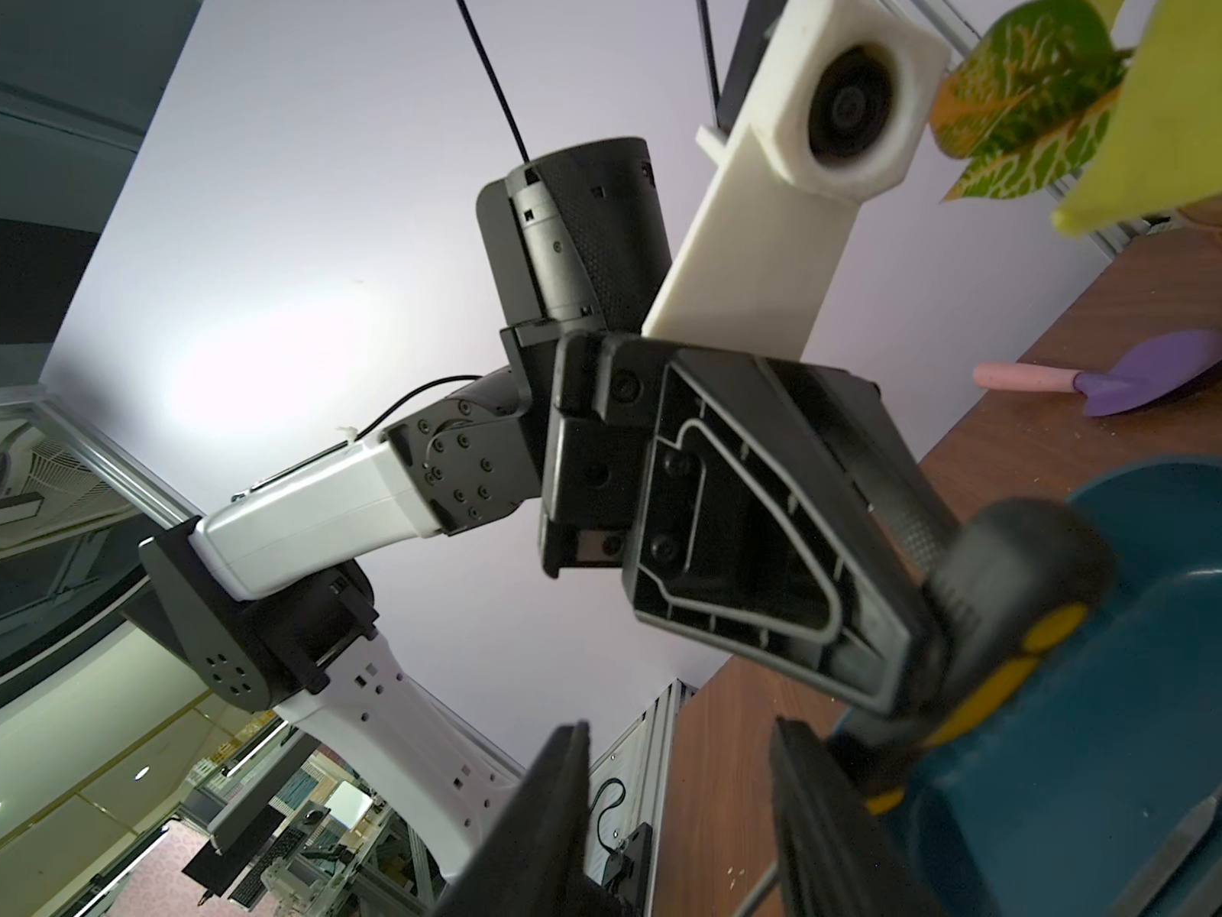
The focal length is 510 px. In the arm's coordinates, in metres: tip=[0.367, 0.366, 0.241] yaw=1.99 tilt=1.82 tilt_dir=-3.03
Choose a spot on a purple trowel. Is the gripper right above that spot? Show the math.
Purple trowel: at (1163, 361)
Going straight down, the gripper lands: below the picture
Offset right in the picture ≈ 0.300 m
Offset up in the picture ≈ 0.268 m
Picture right, in the arm's axes = (cos(yaw), sin(yaw)) = (cos(1.99), sin(1.99)) = (-0.407, 0.913)
Picture up, in the arm's axes = (-sin(yaw), cos(yaw)) = (-0.913, -0.407)
Move = offset right · picture right + offset up · picture up = 0.300 · (-0.407, 0.913) + 0.268 · (-0.913, -0.407) = (-0.367, 0.165) m
Target = tip + move = (0.367, 0.366) + (-0.367, 0.165) = (0.000, 0.531) m
Length of the move = √((-0.367)² + 0.165²) = 0.402 m
Lined up (within 0.02 m)? 0.402 ≥ 0.02, so no
